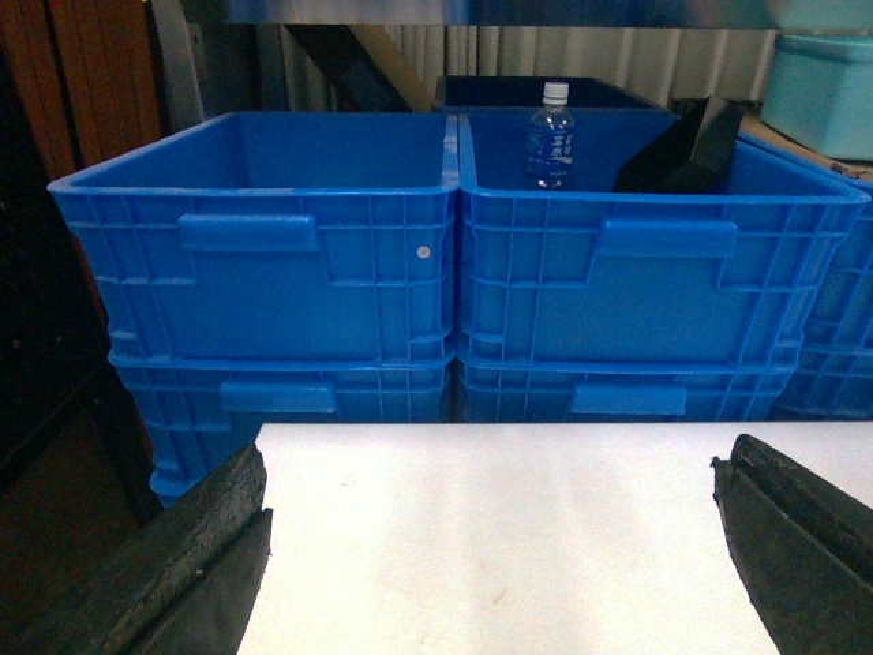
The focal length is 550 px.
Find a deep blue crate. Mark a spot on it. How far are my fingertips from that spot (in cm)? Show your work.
Where the fingertips would meet: at (496, 463), depth ≈ 10.0 cm
Deep blue crate: at (268, 235), depth ≈ 41.0 cm
Ahead = object depth - fingertip depth = 41.0 - 10.0 = 31.0 cm
Right of the fingertips ≈ -14.3 cm
Down from the fingertips ≈ -9.9 cm
Straight-line distance = √(ahead² + right² + down²) = √(31.0² + (-14.3)² + (-9.9)²) = 35.5 cm
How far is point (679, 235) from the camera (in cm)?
41.2
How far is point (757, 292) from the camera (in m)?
0.455
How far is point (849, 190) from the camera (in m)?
0.436
